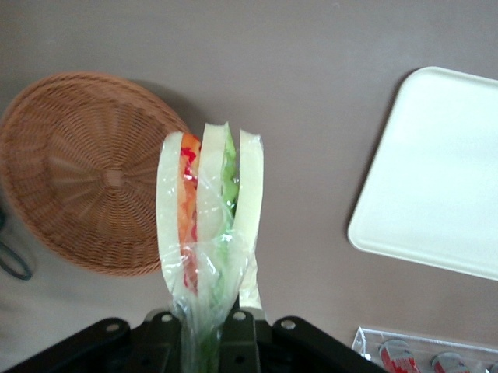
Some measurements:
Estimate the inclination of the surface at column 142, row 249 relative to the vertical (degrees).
30
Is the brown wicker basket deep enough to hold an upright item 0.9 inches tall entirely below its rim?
Yes.
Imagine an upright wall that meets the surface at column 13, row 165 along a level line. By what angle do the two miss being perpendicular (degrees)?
59
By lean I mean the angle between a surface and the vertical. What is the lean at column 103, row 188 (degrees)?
87
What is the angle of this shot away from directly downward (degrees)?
21
